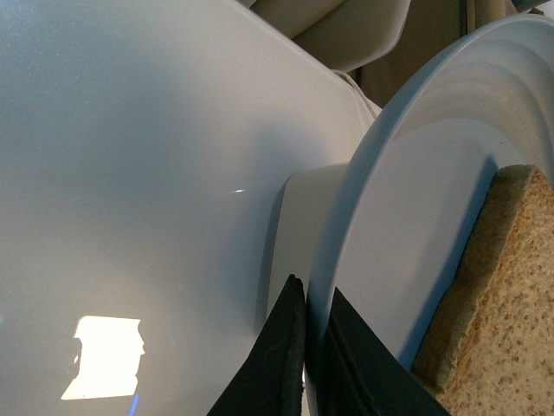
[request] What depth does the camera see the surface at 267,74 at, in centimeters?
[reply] Close to 49.7 centimeters.
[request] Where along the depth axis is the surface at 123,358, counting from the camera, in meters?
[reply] Maybe 0.342 meters.
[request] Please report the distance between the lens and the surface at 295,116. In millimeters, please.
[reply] About 524 millimeters.
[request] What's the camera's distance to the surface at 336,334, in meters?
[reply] Around 0.081 meters.
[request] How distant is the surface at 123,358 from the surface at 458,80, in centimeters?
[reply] approx 36.4 centimeters
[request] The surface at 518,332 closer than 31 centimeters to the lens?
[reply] Yes.
